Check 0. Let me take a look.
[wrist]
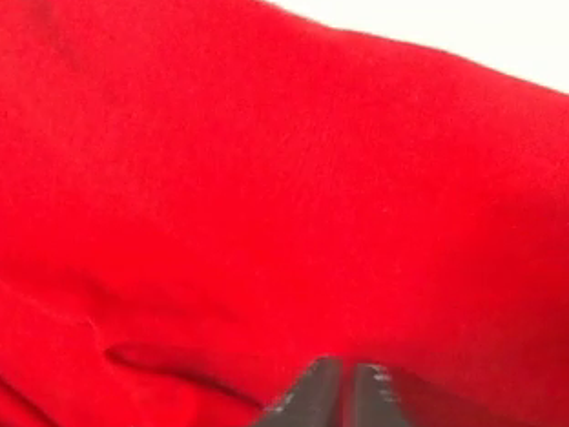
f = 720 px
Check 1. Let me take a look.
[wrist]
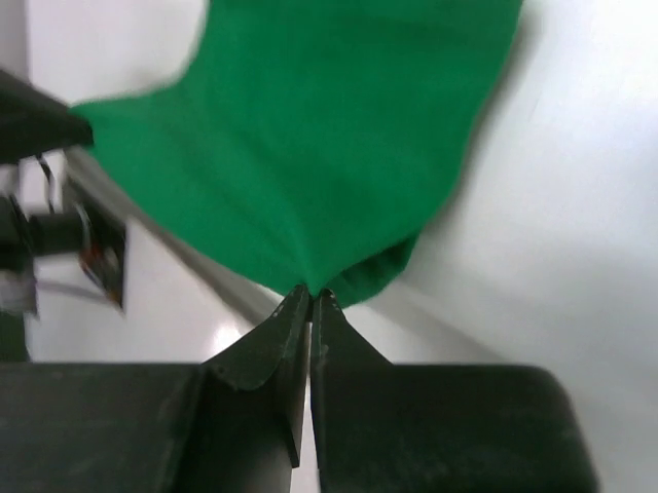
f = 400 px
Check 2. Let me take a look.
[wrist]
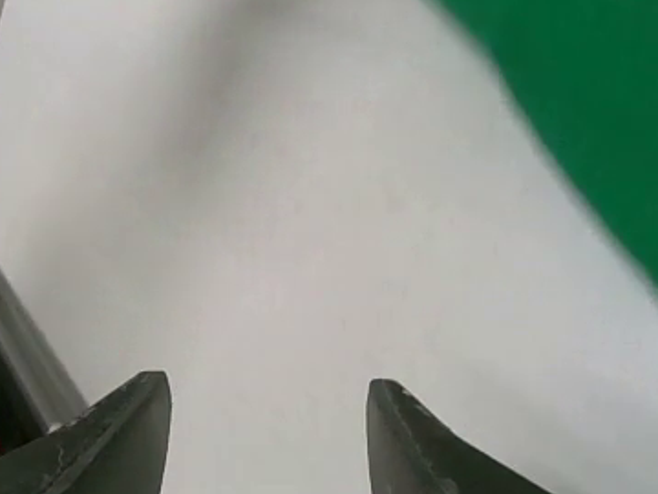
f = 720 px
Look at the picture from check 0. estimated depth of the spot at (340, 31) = 16.5 cm
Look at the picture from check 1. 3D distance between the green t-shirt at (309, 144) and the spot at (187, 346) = 24.1 cm
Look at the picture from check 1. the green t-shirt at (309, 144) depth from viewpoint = 21.8 cm
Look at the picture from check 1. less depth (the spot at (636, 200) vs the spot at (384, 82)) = the spot at (636, 200)
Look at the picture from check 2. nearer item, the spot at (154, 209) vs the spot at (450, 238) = the spot at (450, 238)
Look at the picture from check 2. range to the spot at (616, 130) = 22.4 cm
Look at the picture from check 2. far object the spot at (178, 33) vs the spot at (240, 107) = the spot at (178, 33)
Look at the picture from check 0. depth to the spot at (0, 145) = 22.5 cm
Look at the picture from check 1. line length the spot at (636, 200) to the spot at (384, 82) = 11.1 cm
